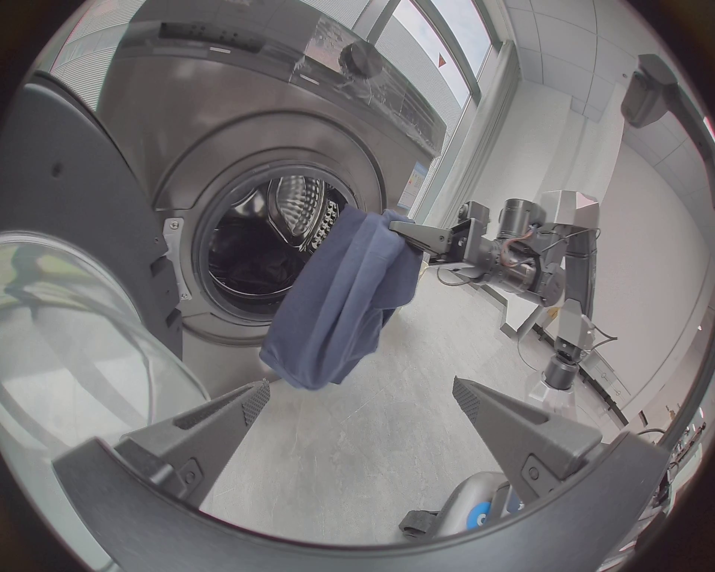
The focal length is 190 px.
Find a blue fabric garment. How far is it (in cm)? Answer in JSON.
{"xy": [363, 271], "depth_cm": 22.0}
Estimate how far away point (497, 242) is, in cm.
21.8
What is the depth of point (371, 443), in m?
0.503
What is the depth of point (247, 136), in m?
0.175
